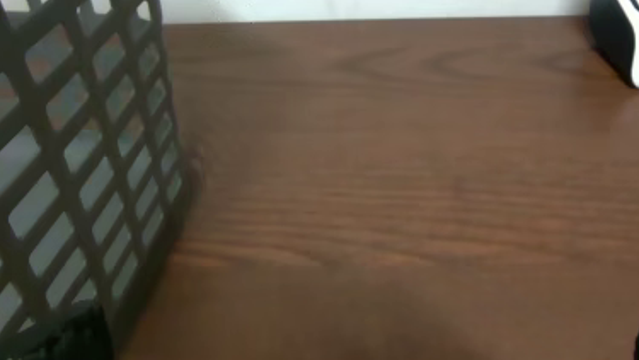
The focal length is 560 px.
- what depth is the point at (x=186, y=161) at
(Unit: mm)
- 460 millimeters
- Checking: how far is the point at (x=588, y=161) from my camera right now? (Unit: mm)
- 416 millimeters
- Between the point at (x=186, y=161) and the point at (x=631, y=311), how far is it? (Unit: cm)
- 33.7 centimeters
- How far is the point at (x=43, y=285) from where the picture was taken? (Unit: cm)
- 23.7 centimeters
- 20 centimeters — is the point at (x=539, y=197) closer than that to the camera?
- no
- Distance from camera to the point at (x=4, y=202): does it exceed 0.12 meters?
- yes
